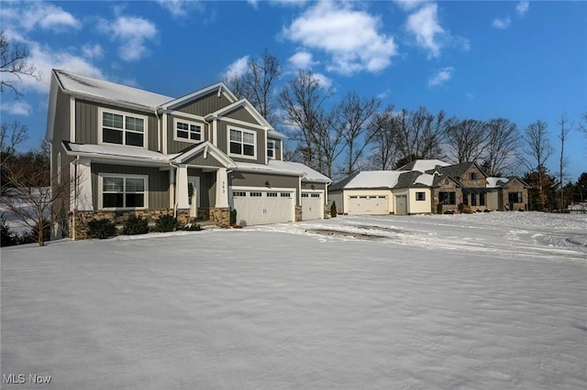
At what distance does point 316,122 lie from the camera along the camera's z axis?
128ft

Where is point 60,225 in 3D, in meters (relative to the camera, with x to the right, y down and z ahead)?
(-10.43, 1.38, 13.82)

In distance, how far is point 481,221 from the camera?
24484 millimetres

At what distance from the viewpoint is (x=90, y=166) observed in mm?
12383

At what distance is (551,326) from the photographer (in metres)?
3.94

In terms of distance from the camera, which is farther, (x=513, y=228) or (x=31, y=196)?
(x=513, y=228)

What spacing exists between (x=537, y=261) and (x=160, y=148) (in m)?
16.0

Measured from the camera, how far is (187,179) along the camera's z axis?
15.6 metres

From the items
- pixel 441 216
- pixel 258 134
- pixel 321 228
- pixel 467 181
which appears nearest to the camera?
pixel 321 228

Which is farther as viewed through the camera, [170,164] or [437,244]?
[170,164]

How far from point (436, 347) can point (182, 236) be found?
10.7 m

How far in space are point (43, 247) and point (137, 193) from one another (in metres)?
4.75

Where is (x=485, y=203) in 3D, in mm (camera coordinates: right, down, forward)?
(22205, 1007, 35594)

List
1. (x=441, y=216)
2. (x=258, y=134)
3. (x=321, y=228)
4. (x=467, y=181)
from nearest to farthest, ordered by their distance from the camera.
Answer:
1. (x=321, y=228)
2. (x=258, y=134)
3. (x=441, y=216)
4. (x=467, y=181)

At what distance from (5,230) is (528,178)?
51252 millimetres

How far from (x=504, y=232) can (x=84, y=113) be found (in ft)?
72.4

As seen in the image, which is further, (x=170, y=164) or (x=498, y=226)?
(x=498, y=226)

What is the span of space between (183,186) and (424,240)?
11181 millimetres

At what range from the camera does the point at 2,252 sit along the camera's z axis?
28.6ft

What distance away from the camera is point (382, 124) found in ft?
145

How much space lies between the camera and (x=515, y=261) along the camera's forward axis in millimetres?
8641

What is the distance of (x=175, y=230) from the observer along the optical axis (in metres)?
13.8

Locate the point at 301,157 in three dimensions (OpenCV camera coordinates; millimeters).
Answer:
(1015, -4955, 40094)
